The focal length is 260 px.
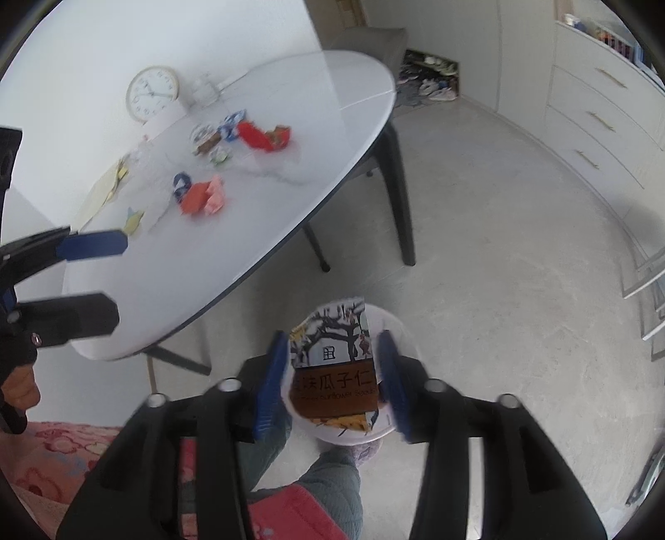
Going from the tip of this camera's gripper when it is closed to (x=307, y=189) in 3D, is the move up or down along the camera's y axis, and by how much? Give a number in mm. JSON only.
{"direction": "up", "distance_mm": 141}

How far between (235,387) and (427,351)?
90.0 centimetres

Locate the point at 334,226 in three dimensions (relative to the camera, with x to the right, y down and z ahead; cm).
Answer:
(1.2, -22.8, 122.2)

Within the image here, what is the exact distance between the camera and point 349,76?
476 mm

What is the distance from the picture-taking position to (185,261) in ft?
1.028

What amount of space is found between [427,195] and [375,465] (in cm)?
120.1

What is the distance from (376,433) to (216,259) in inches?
13.85

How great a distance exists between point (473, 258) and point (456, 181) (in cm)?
46.8

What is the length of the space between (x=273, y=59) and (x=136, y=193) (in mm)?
822

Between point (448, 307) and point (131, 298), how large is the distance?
0.971 m

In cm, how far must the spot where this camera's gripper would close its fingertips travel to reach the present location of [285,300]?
99.5

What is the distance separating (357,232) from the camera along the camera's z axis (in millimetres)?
1170

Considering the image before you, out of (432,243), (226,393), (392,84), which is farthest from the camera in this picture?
(432,243)

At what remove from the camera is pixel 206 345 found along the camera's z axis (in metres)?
1.099

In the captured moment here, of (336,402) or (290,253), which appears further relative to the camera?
(290,253)

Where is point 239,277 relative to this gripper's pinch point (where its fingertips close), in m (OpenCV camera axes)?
(-0.105, -0.032, 0.148)

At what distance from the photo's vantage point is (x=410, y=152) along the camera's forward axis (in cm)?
135.3

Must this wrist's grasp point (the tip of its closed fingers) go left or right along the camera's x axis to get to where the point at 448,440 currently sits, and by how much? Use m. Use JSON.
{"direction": "right", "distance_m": 0.029}

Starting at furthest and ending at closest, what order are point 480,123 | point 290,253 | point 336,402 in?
point 480,123
point 290,253
point 336,402

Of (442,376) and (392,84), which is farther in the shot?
(442,376)

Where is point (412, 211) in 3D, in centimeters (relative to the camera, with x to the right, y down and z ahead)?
(38.2, -29.5, 115.1)

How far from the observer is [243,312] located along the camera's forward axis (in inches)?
44.40

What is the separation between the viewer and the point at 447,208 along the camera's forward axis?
1.106 meters

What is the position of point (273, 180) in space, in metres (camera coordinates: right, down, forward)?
(-0.082, -0.129, 0.336)

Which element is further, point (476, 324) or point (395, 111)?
point (395, 111)

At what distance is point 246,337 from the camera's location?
3.498ft

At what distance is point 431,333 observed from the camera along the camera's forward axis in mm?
878
